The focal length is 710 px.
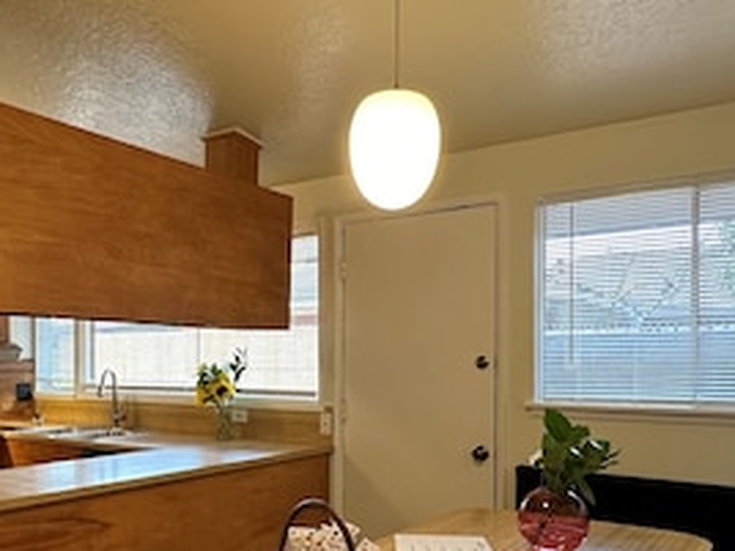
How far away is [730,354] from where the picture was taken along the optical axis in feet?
9.83

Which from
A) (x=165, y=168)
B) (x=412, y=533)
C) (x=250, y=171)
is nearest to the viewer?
(x=412, y=533)

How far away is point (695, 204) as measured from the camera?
10.4 ft

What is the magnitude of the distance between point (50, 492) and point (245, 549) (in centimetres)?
110

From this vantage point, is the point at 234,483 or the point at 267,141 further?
the point at 267,141

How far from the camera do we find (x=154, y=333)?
4.62 metres

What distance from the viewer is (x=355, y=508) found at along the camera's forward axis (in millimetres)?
3681

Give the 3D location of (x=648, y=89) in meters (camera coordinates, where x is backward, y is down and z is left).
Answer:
(-2.99, -0.68, -1.06)

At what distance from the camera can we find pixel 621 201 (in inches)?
131

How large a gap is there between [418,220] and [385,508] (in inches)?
58.9

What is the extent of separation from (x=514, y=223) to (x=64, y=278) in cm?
207

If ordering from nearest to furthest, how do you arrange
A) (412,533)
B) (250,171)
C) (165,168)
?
(412,533), (165,168), (250,171)

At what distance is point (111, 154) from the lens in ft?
8.91

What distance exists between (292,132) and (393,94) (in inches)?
67.1

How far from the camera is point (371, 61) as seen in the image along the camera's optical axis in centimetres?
277

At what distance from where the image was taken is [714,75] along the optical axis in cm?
288

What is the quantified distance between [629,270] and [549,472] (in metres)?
1.46

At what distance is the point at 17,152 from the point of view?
233 centimetres

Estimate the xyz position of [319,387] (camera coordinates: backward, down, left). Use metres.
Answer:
(-3.93, 0.65, 0.28)

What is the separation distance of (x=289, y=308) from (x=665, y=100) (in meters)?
1.92

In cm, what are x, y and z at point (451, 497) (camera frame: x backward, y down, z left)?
(-347, 112, -40)

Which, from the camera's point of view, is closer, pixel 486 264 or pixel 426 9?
pixel 426 9

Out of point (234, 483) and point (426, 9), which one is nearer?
point (426, 9)
